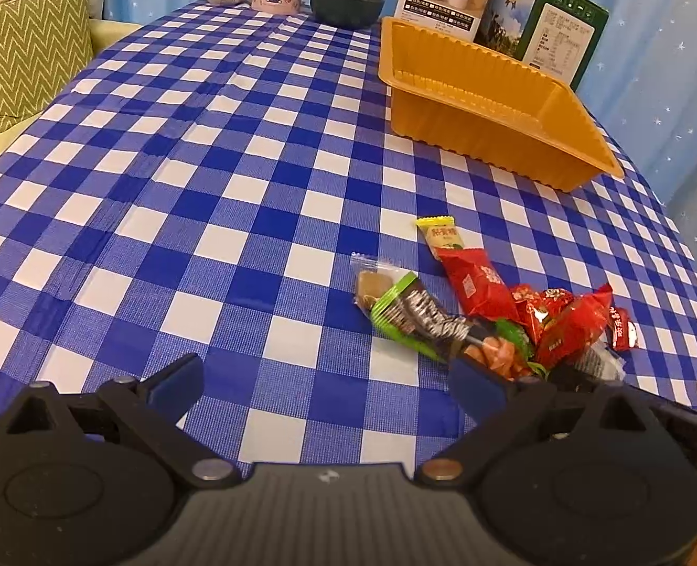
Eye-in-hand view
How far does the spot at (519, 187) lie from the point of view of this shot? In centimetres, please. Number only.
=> 35.7
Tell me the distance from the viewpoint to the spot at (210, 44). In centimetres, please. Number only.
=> 40.3
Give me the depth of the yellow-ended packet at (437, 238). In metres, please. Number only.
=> 0.265
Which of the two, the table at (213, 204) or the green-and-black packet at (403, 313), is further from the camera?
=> table
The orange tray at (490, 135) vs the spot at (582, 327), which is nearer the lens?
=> spot at (582, 327)
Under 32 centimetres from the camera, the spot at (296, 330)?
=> Yes
